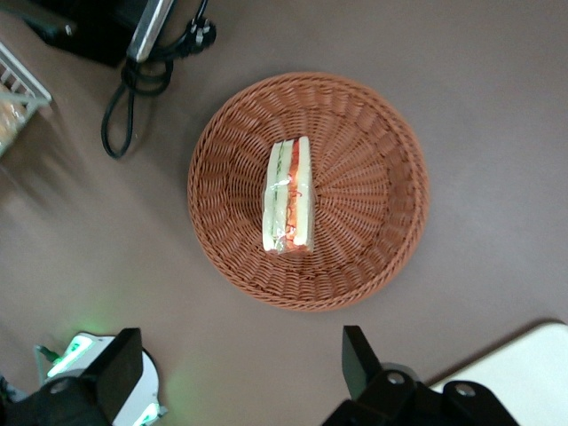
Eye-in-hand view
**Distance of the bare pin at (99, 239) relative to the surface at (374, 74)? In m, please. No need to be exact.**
I don't see the bare pin anywhere in the frame.

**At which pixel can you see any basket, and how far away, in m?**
(373, 169), 0.44 meters

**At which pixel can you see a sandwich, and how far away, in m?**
(289, 194), 0.38 meters

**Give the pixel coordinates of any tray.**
(523, 372)

